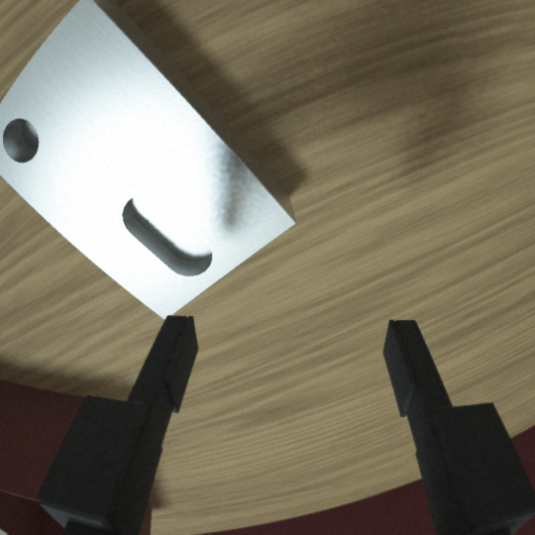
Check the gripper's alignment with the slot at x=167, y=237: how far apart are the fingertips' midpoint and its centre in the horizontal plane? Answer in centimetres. Roughly 6 cm
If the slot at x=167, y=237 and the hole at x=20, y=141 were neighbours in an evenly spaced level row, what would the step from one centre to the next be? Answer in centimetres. Roughly 9 cm
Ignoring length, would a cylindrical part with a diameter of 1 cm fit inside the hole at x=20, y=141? Yes
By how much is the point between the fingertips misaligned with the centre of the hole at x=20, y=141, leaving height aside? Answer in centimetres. Roughly 14 cm
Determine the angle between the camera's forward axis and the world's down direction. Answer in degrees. Roughly 34 deg
